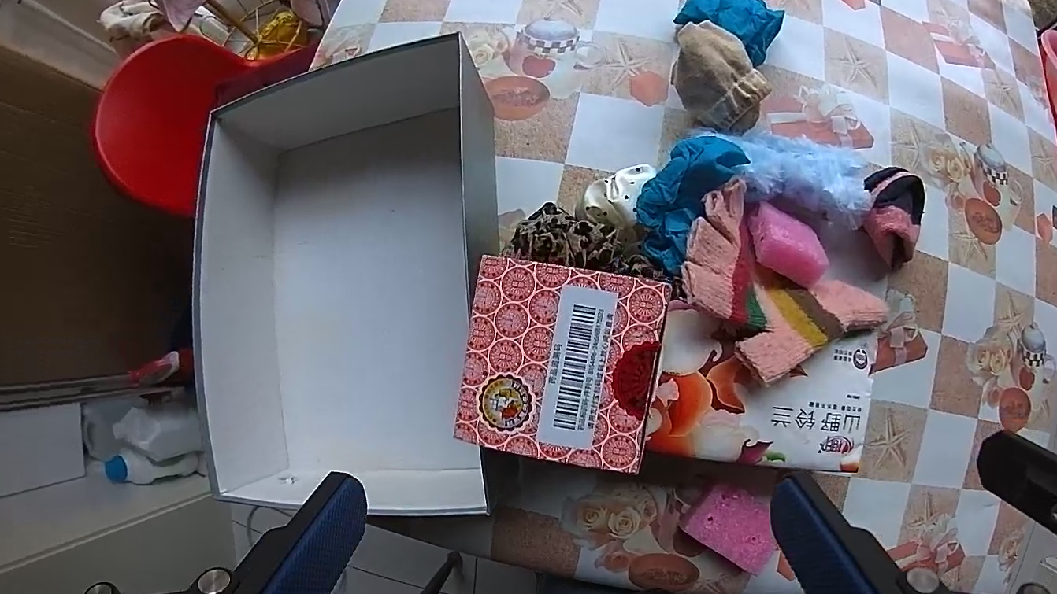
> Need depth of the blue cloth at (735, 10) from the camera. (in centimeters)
27.6 centimeters
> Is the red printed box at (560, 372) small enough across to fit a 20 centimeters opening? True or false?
true
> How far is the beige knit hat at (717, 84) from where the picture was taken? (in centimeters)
27.2 centimeters
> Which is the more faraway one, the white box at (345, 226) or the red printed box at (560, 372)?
the white box
